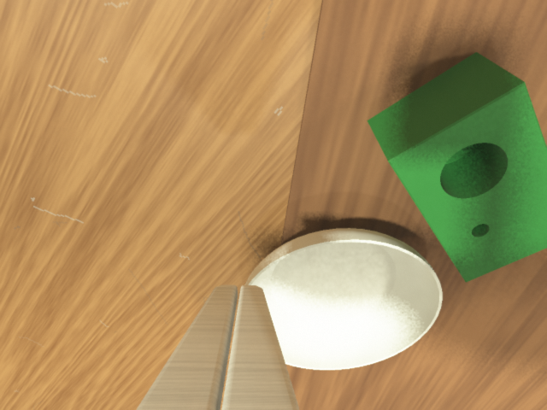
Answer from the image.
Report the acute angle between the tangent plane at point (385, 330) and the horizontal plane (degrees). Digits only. 51
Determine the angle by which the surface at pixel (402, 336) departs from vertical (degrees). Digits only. 17
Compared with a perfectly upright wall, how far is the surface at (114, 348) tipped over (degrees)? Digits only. 90
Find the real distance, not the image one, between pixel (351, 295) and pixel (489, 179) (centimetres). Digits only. 8.9
